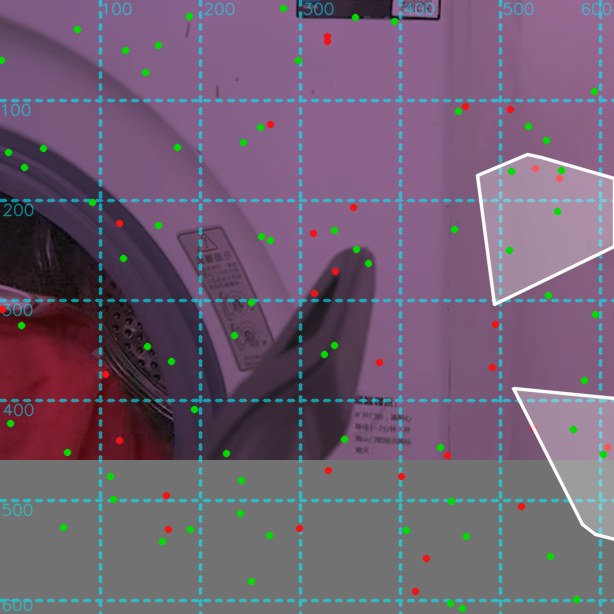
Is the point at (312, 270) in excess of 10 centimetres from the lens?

Yes

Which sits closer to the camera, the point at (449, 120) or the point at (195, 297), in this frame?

Between the point at (449, 120) and the point at (195, 297), the one that comes first in depth is the point at (449, 120).

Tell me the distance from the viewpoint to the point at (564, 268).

The point at (564, 268) lies at roughly 87.7 centimetres from the camera.

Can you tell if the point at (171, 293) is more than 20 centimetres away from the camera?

Yes

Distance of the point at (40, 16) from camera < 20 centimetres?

No

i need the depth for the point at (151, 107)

The range from the camera to the point at (151, 107) is 34.5 centimetres.

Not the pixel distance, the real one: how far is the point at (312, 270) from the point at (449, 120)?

The real-world distance between the point at (312, 270) and the point at (449, 120) is approximately 10.0 centimetres.

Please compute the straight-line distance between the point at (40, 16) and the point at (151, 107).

The distance of the point at (40, 16) from the point at (151, 107) is about 7.2 centimetres.

